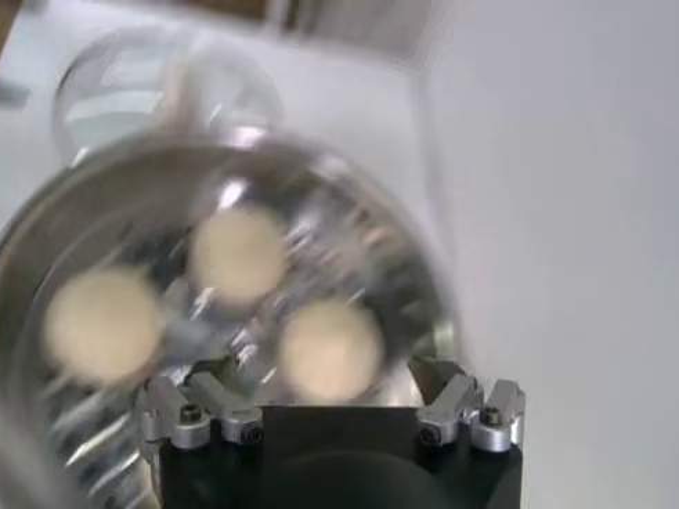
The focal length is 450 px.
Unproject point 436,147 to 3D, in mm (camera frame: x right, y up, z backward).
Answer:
(145, 163, -704)

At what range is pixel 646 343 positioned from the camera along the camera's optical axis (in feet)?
1.183

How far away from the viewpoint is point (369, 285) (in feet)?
1.129

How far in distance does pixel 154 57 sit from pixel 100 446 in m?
0.534

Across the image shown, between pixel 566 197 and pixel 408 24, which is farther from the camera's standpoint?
pixel 408 24

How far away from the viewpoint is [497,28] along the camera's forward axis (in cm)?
59.8

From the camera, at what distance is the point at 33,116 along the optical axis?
52.3cm

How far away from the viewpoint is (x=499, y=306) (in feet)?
1.722

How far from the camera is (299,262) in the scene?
356mm

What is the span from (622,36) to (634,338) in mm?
266

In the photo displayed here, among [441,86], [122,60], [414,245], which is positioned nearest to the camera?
[414,245]

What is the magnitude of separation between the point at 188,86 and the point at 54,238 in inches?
15.26

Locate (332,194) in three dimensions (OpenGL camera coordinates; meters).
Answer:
(-0.006, 0.047, -0.354)

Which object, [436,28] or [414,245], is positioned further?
[436,28]

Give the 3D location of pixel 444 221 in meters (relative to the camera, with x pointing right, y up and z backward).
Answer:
(0.146, 0.046, -0.654)

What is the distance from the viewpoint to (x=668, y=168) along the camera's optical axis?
36.6 cm

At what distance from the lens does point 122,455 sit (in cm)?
27.8

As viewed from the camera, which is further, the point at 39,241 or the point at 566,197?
the point at 566,197

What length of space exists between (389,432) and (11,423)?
22.7cm

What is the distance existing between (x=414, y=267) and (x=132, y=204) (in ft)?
0.717

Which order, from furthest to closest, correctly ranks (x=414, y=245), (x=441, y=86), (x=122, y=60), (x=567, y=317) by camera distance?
(x=441, y=86), (x=122, y=60), (x=567, y=317), (x=414, y=245)

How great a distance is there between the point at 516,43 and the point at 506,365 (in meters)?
0.378

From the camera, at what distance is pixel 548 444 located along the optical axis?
429 millimetres
